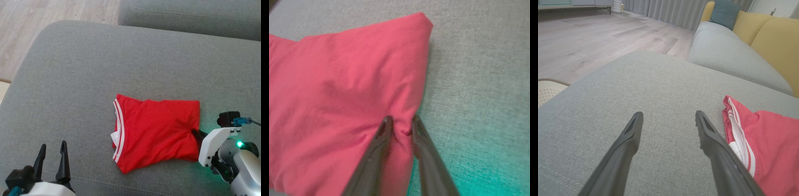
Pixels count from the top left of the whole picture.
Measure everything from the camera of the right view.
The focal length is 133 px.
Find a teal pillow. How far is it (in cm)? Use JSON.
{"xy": [724, 13], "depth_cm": 227.8}
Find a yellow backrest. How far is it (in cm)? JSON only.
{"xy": [793, 54], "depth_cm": 78.6}
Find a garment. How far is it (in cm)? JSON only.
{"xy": [780, 147], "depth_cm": 20.0}
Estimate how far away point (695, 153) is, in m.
0.20
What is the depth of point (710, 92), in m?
0.33
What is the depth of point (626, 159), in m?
0.07
